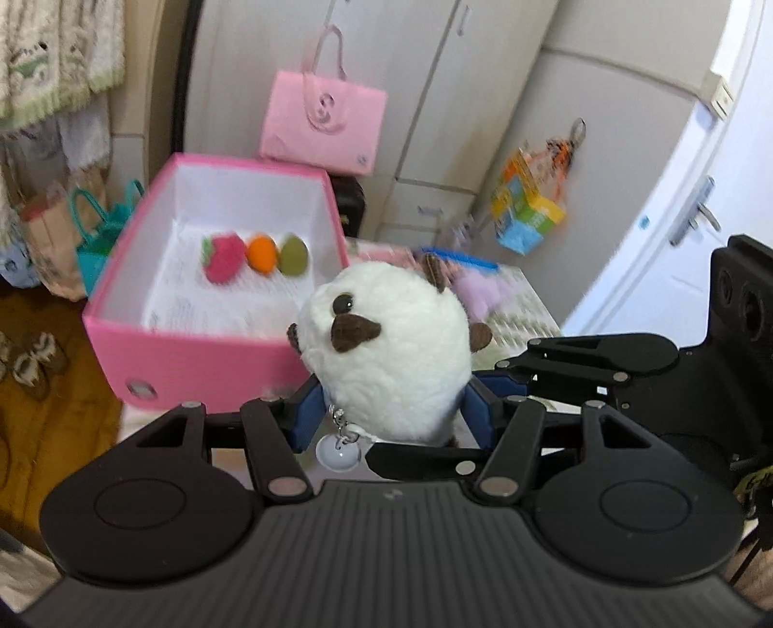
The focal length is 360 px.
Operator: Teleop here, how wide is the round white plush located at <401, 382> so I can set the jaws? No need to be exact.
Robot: It measures about 7 cm.
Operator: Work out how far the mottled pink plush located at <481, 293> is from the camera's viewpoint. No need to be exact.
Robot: The camera is 45 cm from the mottled pink plush located at <481, 293>.
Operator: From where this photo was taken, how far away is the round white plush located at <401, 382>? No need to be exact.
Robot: Roughly 12 cm from the viewpoint.
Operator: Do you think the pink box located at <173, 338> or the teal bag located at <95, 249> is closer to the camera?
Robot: The pink box is closer.
